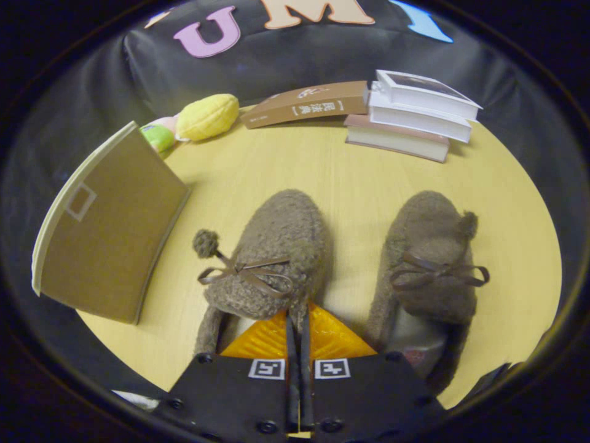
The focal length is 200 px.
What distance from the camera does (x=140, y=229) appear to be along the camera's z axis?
22.1cm

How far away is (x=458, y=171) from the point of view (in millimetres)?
218

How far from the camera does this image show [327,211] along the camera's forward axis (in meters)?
0.23

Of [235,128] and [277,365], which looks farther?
[235,128]

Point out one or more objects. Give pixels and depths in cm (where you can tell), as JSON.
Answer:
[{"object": "yellow plush toy", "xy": [206, 115], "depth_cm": 35.7}, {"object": "storage box", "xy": [105, 227]}, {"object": "brown book", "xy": [311, 103], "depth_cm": 30.7}, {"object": "yellow counter", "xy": [332, 172], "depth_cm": 26.5}]

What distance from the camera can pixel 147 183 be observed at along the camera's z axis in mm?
224

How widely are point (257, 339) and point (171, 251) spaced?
0.22 metres

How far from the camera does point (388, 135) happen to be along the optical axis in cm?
25.9

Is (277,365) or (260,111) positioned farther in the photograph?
(260,111)

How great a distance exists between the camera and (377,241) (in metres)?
0.20

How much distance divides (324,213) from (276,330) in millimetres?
160

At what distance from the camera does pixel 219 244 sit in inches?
9.24

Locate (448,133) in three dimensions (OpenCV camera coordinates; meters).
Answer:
(0.236, -0.161, 0.216)

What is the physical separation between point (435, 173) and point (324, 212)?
0.576 ft

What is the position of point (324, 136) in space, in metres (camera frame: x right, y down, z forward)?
(0.049, -0.170, 0.319)

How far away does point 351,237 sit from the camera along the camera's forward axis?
205 millimetres

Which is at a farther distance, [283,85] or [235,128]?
[283,85]

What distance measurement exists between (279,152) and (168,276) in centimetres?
27.6
